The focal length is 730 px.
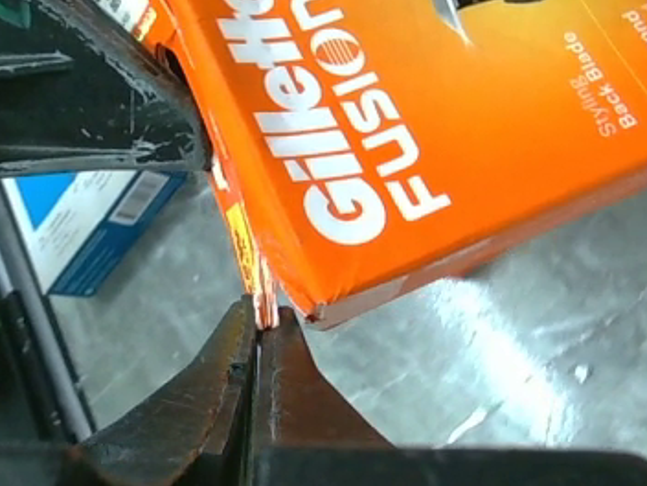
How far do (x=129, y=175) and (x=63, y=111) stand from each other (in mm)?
231

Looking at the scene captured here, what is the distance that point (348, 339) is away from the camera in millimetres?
333

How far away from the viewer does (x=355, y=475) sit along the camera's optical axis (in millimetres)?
33

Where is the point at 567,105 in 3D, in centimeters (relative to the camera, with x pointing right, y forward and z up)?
(4.6, 13.8, 2.6)

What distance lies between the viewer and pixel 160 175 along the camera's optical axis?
39.3 cm

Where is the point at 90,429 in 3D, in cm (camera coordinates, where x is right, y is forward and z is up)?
(-14.3, 43.7, -11.4)

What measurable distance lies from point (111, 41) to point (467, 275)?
0.642 feet

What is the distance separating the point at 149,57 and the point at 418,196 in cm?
6.3

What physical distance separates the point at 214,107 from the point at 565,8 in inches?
2.84

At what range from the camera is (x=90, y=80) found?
15.1 cm

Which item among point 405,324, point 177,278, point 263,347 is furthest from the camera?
point 177,278

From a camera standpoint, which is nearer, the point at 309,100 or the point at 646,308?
the point at 309,100

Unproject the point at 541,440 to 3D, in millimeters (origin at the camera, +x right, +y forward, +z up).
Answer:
(82, 276, -74)

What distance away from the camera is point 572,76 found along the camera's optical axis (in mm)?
140

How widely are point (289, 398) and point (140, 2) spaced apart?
9.4 centimetres

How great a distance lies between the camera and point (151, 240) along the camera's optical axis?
423 millimetres

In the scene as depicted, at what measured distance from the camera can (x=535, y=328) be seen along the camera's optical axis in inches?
11.14

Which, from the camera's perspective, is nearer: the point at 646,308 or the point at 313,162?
the point at 313,162

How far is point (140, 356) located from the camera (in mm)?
417

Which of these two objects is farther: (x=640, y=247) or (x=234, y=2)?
(x=640, y=247)

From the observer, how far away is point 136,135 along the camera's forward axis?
0.153m

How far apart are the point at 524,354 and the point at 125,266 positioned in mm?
250

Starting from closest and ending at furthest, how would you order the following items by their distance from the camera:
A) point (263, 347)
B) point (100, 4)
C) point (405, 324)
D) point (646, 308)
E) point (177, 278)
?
point (263, 347)
point (100, 4)
point (646, 308)
point (405, 324)
point (177, 278)
